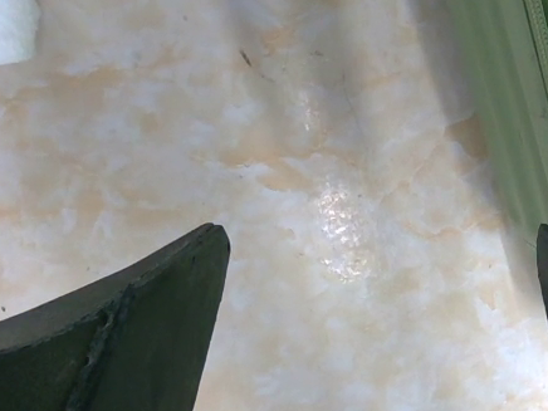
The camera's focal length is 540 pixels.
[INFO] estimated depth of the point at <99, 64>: 11.1 inches.
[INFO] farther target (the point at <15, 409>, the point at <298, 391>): The point at <298, 391>.
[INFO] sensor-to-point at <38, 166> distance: 11.5 inches.
